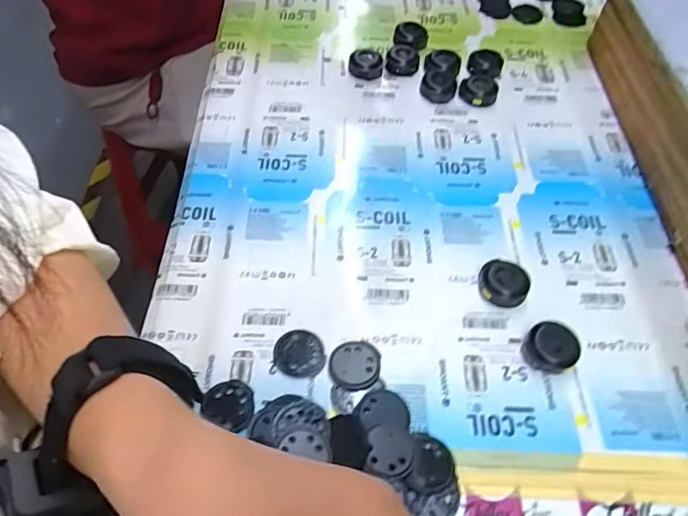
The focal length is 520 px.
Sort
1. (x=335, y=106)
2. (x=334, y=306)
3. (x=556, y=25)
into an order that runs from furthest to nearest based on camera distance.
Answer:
(x=556, y=25), (x=335, y=106), (x=334, y=306)

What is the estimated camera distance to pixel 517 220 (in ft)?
1.20

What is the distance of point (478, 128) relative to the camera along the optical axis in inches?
16.46

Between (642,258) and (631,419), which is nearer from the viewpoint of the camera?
(631,419)

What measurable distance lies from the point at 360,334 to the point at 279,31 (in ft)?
1.07

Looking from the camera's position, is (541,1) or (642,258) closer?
(642,258)

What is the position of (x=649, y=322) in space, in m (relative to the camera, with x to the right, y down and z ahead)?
(0.188, 0.040, 0.325)

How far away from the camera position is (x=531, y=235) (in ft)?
1.17

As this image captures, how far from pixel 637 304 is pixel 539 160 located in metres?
0.13

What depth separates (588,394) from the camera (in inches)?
11.73

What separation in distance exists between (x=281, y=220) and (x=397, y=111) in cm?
14.3

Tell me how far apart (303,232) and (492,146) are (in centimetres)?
17.0

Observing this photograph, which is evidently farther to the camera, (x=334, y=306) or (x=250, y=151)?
(x=250, y=151)

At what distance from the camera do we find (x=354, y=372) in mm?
297

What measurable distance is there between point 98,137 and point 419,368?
866 millimetres

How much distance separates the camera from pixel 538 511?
0.26m

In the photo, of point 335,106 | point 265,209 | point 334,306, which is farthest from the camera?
point 335,106

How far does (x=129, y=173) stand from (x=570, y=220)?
0.85 meters

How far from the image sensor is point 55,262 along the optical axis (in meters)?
0.26

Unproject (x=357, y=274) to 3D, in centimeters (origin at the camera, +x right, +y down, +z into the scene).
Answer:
(0.9, 1.0, 33.9)

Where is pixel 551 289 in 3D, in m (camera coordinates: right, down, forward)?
(0.133, 0.020, 0.335)

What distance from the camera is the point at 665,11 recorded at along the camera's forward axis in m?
0.42

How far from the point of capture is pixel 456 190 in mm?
384
